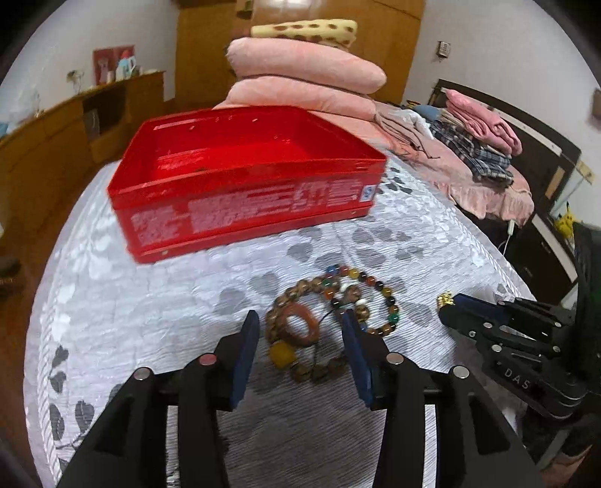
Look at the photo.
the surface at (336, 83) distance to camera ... 0.725 m.
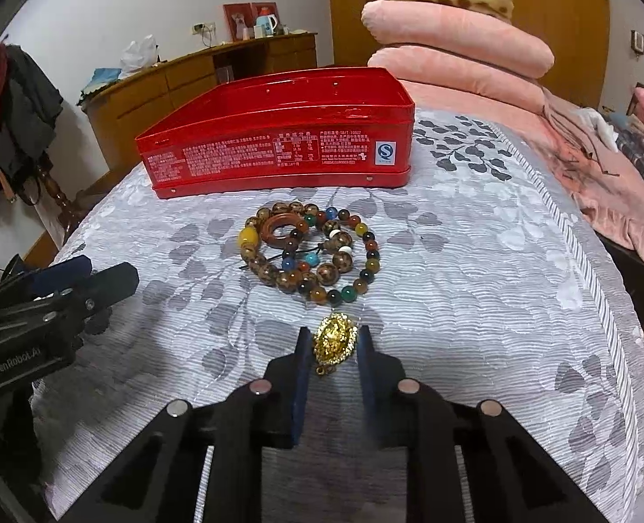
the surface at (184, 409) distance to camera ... 0.060 m.
